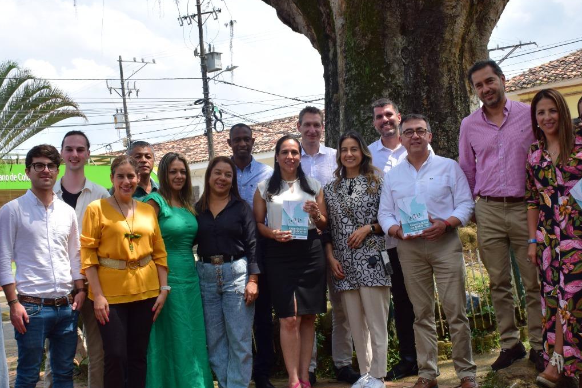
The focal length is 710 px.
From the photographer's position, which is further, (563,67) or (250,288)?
(563,67)

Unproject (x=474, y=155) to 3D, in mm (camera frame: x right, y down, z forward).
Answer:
(1399, -291, 5389)

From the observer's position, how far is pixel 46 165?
4656 millimetres

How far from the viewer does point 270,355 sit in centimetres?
589

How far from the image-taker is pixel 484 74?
5102mm

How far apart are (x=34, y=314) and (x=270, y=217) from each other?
1886 millimetres

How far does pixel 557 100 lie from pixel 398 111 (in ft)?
6.49

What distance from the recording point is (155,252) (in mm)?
5011

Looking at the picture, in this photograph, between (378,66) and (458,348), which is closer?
(458,348)

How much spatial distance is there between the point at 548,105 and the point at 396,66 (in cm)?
244

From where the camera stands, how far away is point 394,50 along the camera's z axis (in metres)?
6.94

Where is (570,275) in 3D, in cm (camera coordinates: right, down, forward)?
(181, 53, 456)

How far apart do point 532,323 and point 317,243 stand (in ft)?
5.55

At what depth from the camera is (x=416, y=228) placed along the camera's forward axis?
5.14 metres

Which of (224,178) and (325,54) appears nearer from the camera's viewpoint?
(224,178)

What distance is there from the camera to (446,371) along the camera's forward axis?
231 inches

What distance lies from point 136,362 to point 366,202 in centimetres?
210

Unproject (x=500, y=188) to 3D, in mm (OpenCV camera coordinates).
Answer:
(1504, -36, 5076)

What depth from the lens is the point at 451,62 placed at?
698 cm

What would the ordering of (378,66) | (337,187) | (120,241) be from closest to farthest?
(120,241), (337,187), (378,66)

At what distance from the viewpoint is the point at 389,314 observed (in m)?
6.40

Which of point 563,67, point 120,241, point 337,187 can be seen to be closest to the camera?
point 120,241

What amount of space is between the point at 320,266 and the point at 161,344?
1.34 m
